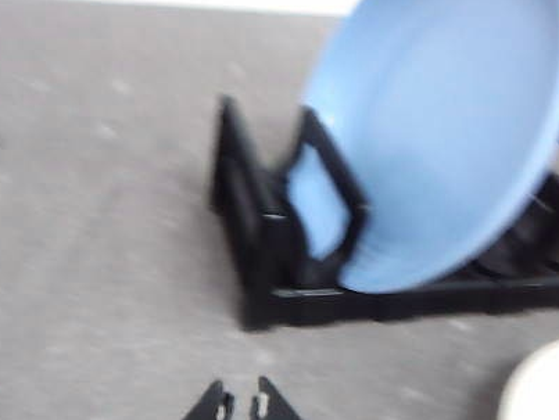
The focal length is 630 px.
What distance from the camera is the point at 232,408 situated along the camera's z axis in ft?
0.354

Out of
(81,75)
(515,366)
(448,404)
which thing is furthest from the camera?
(81,75)

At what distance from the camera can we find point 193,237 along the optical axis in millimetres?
396

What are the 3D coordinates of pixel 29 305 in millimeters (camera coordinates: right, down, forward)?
(-133, 51, 327)

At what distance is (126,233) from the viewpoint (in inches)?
15.30

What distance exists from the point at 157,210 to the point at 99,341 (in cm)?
11.8

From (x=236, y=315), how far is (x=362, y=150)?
0.467ft

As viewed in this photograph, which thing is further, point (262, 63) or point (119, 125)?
point (262, 63)

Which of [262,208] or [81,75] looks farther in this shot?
[81,75]

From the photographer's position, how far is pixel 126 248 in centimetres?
37.6

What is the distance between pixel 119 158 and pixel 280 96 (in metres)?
0.179

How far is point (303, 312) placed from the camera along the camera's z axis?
344mm

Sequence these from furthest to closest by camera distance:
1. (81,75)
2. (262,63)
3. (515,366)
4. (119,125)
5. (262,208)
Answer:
1. (262,63)
2. (81,75)
3. (119,125)
4. (515,366)
5. (262,208)

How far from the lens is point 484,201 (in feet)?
0.980

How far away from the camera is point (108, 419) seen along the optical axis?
0.281 m

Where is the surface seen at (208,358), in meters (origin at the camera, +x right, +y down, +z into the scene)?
(-0.037, 0.077, 0.321)

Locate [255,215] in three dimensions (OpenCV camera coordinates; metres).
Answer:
(-0.012, 0.003, 0.317)

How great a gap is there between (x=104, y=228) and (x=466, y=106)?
22.2 cm

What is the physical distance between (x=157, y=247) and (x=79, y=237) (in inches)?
1.86

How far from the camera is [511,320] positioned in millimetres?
384

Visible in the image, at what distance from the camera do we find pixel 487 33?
341 mm

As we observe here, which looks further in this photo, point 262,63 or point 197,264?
point 262,63

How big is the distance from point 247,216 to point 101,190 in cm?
12.4
